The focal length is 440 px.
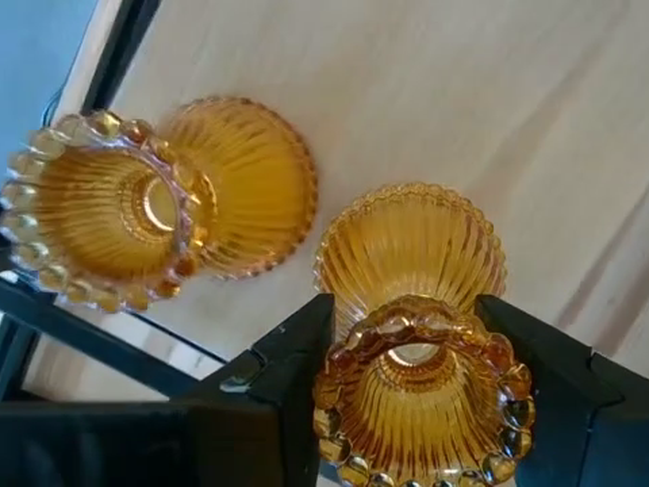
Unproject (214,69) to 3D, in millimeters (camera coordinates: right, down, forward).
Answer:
(-40, -64, 167)

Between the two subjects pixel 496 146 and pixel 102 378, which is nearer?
pixel 496 146

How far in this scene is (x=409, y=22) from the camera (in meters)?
0.160

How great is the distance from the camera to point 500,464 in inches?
2.99

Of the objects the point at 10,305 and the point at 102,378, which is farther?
the point at 102,378

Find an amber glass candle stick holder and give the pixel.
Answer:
[411,271]

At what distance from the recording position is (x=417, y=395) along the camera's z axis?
3.51 inches

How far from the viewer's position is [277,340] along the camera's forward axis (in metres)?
0.080

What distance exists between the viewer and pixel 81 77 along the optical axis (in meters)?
0.294

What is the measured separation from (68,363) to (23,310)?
23.3cm

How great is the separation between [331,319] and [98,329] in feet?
0.316

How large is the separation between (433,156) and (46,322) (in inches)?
5.80

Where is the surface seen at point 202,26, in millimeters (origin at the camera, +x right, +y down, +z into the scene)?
(-44, -79, 165)

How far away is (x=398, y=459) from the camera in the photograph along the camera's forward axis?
0.272 ft

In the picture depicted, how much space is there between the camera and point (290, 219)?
161 millimetres

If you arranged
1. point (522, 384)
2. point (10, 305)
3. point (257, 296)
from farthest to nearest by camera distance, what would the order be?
point (257, 296), point (10, 305), point (522, 384)

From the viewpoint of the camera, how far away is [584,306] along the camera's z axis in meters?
0.319

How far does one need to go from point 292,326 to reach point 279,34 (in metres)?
0.121
